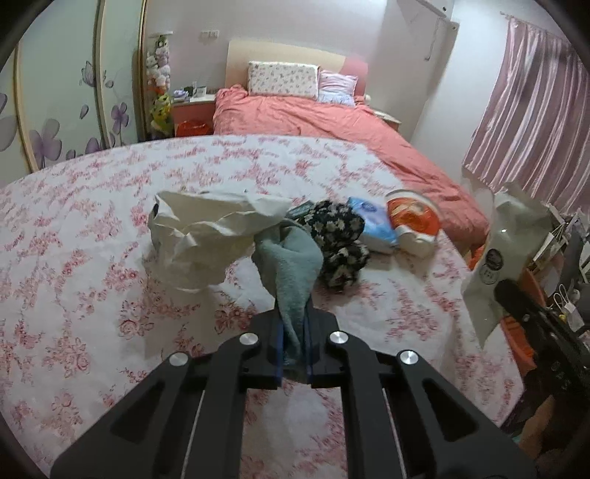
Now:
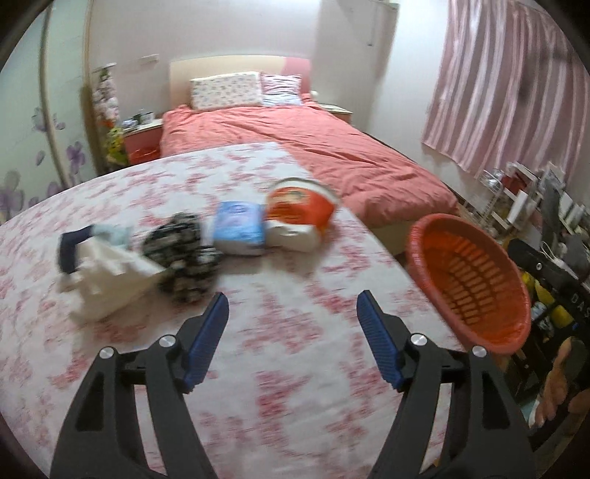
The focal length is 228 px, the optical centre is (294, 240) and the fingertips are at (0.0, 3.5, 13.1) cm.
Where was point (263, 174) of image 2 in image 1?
[367, 176]
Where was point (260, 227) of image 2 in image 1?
[392, 229]
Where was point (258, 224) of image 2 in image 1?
[390, 226]
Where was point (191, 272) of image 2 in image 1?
[350, 262]
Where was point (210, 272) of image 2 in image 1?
[363, 264]
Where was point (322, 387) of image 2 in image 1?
[441, 368]
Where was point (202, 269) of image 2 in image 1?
[361, 260]
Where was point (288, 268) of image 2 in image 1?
[410, 270]
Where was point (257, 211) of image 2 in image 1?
[383, 213]
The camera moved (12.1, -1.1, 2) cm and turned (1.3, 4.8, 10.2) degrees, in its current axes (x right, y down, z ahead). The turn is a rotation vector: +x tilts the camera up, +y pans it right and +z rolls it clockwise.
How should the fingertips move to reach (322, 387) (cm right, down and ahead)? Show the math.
Match in image 1: (441, 368)
Lens distortion: too large to triangulate
Depth by eye ~ 14.2 cm
Right of the camera ~ 2.1 cm
Down from the camera ~ 10.8 cm
From the fingertips = (right, down, depth) - fingertips = (2.1, 10.8, 14.2) - (0.0, 3.5, 13.1) = (2.1, 7.3, 1.1) cm
Would closing now pinch that exact spot? no
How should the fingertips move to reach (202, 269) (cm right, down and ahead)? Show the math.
Match in image 1: (361, 260)
Lens distortion: small
Without the rotation = (361, 260) rotated by (-1.3, -4.8, -10.2) degrees = (344, 254)
Disparity in x = 344 - 202 = 142 px
Pixels from centre = 344 - 294 = 50 px
Depth = (focal length * move right - pixels from centre * move ahead) / disparity = (228 * 12.1 - 50 * 2) / 142 = (2758.8 - 100) / 142 = 2658.8 / 142 = 18.7 cm
Right of the camera ~ -8.0 cm
Down from the camera ~ 2.5 cm
From the fingertips = (right, down, depth) - fingertips = (-8.0, 2.5, 18.7) - (0.0, 3.5, 13.1) = (-8.0, -1.0, 5.6) cm
Would closing now pinch that exact spot? no
